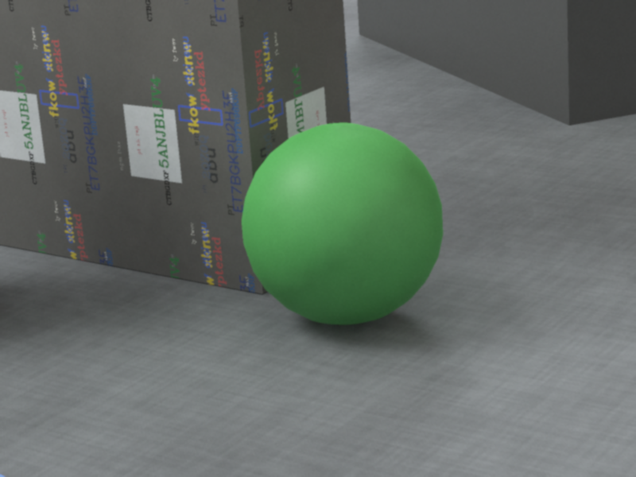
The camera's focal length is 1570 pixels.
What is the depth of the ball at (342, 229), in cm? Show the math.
Physical size ≈ 6.5 cm
Opposite edges: (342, 123), (342, 323)
Size in the image = 323 - 123 = 200 px
Depth = focal length * physical size / size in the image = 1570 * 6.5 / 200 = 51.0 cm
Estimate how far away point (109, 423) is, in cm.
46.6
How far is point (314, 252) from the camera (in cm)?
49.0
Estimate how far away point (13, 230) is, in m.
0.622
